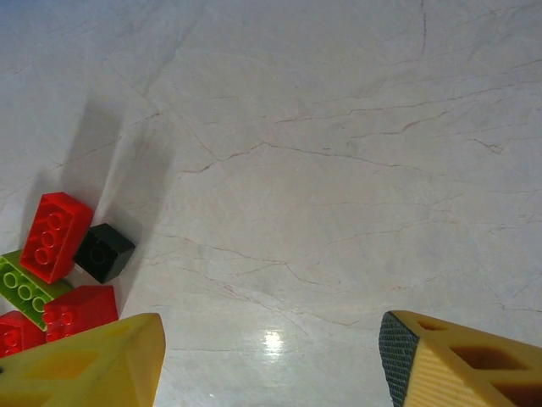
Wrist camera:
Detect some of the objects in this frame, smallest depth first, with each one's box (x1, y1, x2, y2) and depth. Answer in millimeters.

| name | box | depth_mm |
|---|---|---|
| red toy brick | [43, 286, 119, 342] | 242 |
| black toy brick | [74, 224, 136, 284] | 245 |
| red toy brick | [19, 192, 93, 283] | 249 |
| green toy brick | [0, 250, 72, 331] | 270 |

